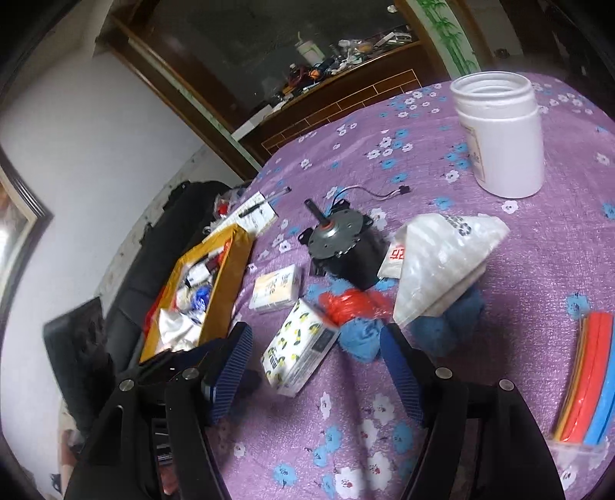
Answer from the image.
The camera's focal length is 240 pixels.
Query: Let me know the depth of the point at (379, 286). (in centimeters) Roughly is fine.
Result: 21cm.
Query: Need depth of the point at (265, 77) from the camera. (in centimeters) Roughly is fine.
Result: 107cm.
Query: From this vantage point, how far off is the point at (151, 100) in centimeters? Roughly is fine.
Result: 115cm.
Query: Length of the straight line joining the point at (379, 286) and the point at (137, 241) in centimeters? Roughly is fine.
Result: 156cm.
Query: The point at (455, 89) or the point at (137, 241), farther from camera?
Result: The point at (137, 241).
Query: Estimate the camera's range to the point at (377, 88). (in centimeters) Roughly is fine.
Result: 81cm.
